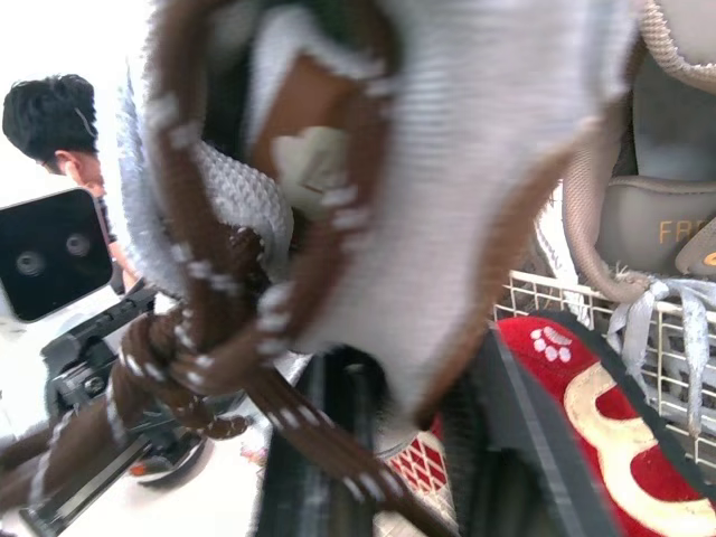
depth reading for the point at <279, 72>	2.5 inches
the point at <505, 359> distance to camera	2.7 inches
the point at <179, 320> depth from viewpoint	2.4 inches
